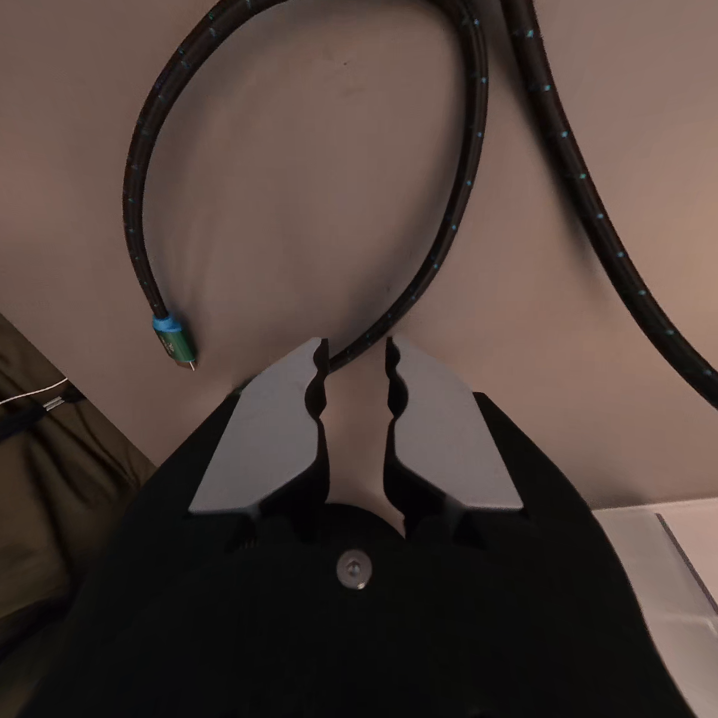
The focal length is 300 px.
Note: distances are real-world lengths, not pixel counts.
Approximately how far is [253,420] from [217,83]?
13.8 cm

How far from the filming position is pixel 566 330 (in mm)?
126

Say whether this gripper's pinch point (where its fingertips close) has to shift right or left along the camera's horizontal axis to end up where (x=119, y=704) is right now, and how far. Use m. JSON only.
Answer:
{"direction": "left", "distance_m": 0.029}

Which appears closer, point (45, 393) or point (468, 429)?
point (468, 429)

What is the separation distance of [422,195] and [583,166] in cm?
5.3

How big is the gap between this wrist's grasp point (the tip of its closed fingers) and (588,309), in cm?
9.7

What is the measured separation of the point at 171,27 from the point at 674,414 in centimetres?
25.9

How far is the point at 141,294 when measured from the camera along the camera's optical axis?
0.189m

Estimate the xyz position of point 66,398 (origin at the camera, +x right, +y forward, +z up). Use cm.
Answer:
(-30.0, 31.0, -4.1)

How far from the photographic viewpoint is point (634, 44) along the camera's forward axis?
8.6 centimetres

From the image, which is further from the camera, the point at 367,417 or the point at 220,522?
the point at 367,417

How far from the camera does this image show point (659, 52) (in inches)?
3.37

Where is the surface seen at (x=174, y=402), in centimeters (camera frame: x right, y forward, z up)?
(-14.1, 23.0, -3.4)

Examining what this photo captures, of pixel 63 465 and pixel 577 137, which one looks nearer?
pixel 577 137

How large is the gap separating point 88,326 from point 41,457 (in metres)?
0.179

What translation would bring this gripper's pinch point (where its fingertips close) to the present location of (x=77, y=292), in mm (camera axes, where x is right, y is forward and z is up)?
(-191, 61, 38)

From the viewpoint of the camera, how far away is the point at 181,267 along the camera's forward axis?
170 mm

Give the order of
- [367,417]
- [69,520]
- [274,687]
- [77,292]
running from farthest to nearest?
[69,520]
[77,292]
[367,417]
[274,687]

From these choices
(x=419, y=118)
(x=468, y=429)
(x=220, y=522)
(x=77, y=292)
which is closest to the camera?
(x=220, y=522)

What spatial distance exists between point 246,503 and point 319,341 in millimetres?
69

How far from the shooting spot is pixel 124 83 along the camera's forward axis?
0.134 metres

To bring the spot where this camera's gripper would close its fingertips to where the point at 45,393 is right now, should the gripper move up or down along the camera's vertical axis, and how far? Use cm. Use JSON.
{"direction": "down", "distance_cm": 4.3}

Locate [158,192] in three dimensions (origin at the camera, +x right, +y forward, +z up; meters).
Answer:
(-0.102, 0.153, 0.085)

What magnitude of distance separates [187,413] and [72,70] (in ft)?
0.648

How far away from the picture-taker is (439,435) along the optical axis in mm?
80

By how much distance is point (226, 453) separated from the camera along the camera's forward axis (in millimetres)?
75

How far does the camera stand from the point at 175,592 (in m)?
0.048
